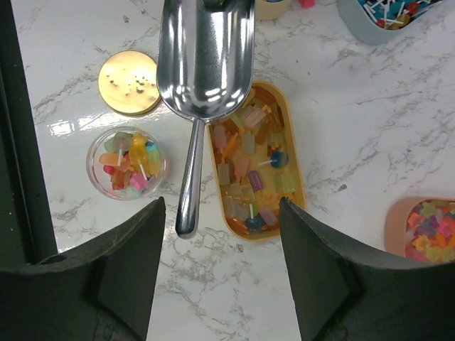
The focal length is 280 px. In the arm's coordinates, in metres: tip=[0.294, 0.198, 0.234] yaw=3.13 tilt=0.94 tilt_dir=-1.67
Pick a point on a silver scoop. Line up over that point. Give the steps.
Silver scoop: at (204, 72)
Spot straight below the gripper: (204, 199)
Error right in the image ≈ -0.009 m
Error up in the image ≈ 0.082 m
Image right, in the arm's axes = (cos(yaw), sin(yaw)) = (cos(3.13), sin(3.13)) = (-1.000, 0.012)
Image up, in the arm's axes = (-sin(yaw), cos(yaw)) = (-0.012, -1.000)
Move = error right · image right + error up · image up = -0.009 · (-1.000, 0.012) + 0.082 · (-0.012, -1.000) = (0.008, -0.082) m
New position = tip + move = (0.294, 0.198) + (0.008, -0.082) = (0.302, 0.116) m
Distance to move = √(0.008² + (-0.082)²) = 0.082 m
Already lined up (within 0.02 m)? 0.082 ≥ 0.02, so no
